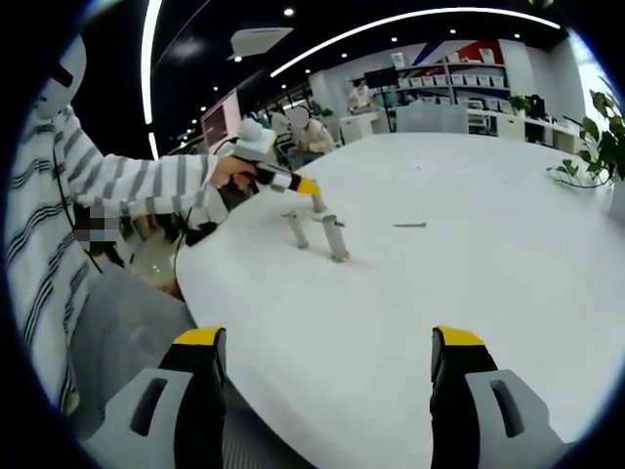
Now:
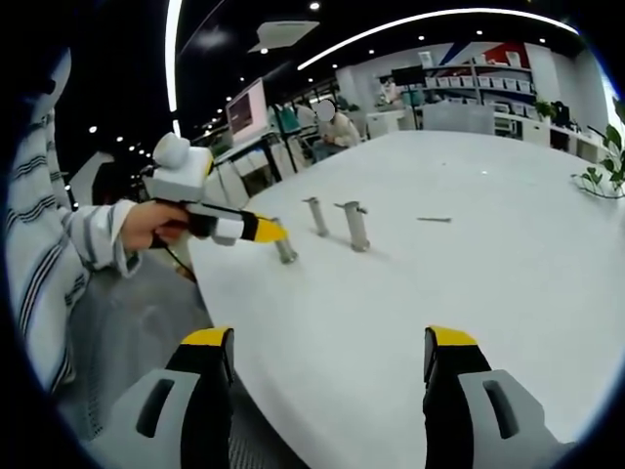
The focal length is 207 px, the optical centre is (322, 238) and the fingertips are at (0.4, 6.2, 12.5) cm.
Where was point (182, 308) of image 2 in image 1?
[172, 325]
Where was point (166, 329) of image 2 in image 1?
[160, 347]
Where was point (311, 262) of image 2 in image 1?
[292, 274]
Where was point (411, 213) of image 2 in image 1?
[388, 220]
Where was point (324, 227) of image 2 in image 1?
[304, 239]
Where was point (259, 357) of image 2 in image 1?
[252, 364]
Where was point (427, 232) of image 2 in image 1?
[406, 238]
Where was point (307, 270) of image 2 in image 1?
[289, 282]
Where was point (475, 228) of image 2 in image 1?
[452, 230]
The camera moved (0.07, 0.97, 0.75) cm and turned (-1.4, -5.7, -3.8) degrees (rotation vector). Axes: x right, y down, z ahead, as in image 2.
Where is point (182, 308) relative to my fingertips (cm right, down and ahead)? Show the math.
Same point in image 1: (172, 325)
Lens distortion: too large to triangulate
Estimated depth ≈ 24.3 cm
Right of the camera ≈ -20.9 cm
Down from the camera ≈ 10.3 cm
From the fingertips = (right, down, depth) − fingertips = (-20.9, 10.3, 24.3) − (0.4, 6.2, 12.5) = (-21.3, 4.1, 11.8) cm
Is that point where the fingertips would close? no
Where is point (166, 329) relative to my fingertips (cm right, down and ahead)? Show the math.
Same point in image 1: (160, 347)
Lens distortion: too large to triangulate
Estimated depth ≈ 18.2 cm
Right of the camera ≈ -19.2 cm
Down from the camera ≈ 11.2 cm
From the fingertips = (right, down, depth) − fingertips = (-19.2, 11.2, 18.2) − (0.4, 6.2, 12.5) = (-19.6, 5.0, 5.7) cm
Is that point where the fingertips would close? no
